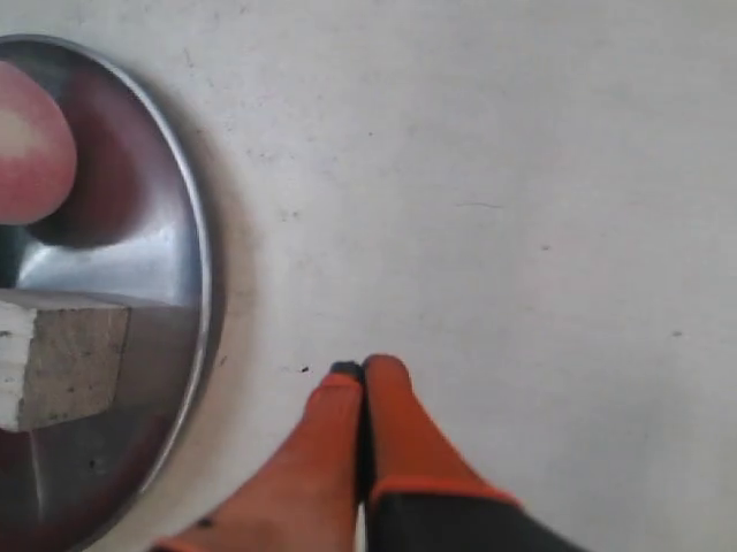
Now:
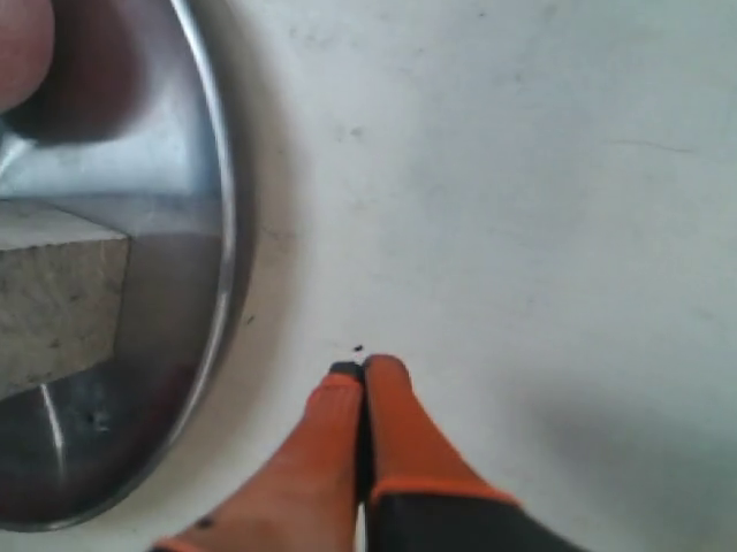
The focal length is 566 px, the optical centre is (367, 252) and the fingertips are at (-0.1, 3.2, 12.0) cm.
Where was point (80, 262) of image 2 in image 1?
[93, 325]
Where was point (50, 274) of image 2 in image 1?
[71, 332]
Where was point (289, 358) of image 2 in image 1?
[255, 387]
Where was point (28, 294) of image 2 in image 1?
[55, 347]
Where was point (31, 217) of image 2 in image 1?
[54, 297]
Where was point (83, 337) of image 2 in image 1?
[91, 386]
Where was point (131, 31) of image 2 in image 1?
[134, 164]
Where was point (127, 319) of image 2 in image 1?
[124, 375]
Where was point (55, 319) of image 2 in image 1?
[73, 369]
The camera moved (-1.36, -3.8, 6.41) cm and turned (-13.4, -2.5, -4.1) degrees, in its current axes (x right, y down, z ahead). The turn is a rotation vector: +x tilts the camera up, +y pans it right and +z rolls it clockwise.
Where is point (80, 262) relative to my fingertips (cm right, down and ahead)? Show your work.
In image 1: (93, 325)
Lens distortion: small
Without the rotation = (93, 325) rotated by (13.4, 2.5, 4.1) degrees = (123, 173)
Disparity in y = 173 - 262 = -89 px
Pixels from centre = 173 - 252 = -79 px
Depth = (focal length × move down - pixels from centre × move ahead) / disparity = (566 × (-3.8) - (-79) × 6.41) / (-89) = (-2150.8 - (-506.39)) / (-89) = -1644.41 / (-89) = 18.5 cm
Right of the camera = (x - centre x) × depth / focal length = (80 - 367) × 18.5 / 566 = -9.4 cm
Down from the camera = (y - centre y) × depth / focal length = (262 - 252) × 18.5 / 566 = 0.3 cm
From the fingertips = (right, down, depth) - fingertips = (-9.4, 0.3, 18.5) - (-0.1, 3.2, 12.0) = (-9.3, -2.9, 6.5) cm
Between the fingers? no
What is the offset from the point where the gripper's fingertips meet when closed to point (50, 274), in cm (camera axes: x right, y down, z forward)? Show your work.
In image 1: (71, 332)
Lens distortion: small
Without the rotation = (71, 332) rotated by (13.4, 2.5, 4.1) degrees = (102, 179)
Disparity in y = 179 - 274 = -95 px
Pixels from centre = 179 - 252 = -73 px
Depth = (focal length × move down - pixels from centre × move ahead) / disparity = (566 × (-3.8) - (-73) × 6.41) / (-95) = (-2150.8 - (-467.93)) / (-95) = -1682.87 / (-95) = 17.7 cm
Right of the camera = (x - centre x) × depth / focal length = (50 - 367) × 17.7 / 566 = -9.9 cm
Down from the camera = (y - centre y) × depth / focal length = (274 - 252) × 17.7 / 566 = 0.7 cm
From the fingertips = (right, down, depth) - fingertips = (-9.9, 0.7, 17.7) - (-0.1, 3.2, 12.0) = (-9.8, -2.5, 5.7) cm
Between the fingers? no
